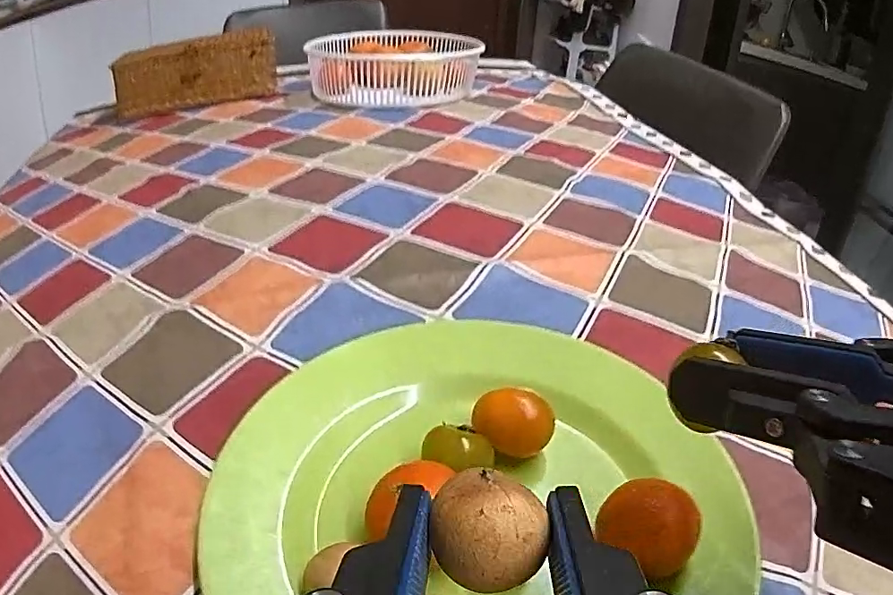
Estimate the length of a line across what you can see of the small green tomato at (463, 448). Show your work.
Actual size ≈ 2.9 cm
Edges: (421, 448), (493, 448)
Apparent size = 493 - 421 = 72 px
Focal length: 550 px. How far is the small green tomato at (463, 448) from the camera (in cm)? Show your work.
Depth = focal length · actual size / apparent size = 550 · 2.9 / 72 = 22.2 cm
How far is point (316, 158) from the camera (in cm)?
50.4
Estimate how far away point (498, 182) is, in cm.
48.4
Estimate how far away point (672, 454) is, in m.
0.235
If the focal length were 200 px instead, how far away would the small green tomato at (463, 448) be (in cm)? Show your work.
Depth = focal length · actual size / apparent size = 200 · 2.9 / 72 = 8.1 cm
